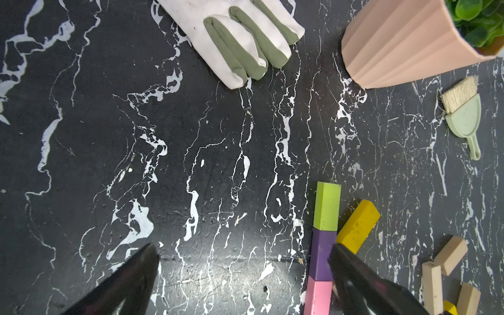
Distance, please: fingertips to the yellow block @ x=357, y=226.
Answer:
231 mm, roughly.
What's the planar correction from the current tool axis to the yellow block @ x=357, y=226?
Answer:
You'd move 160 mm right and 115 mm down.
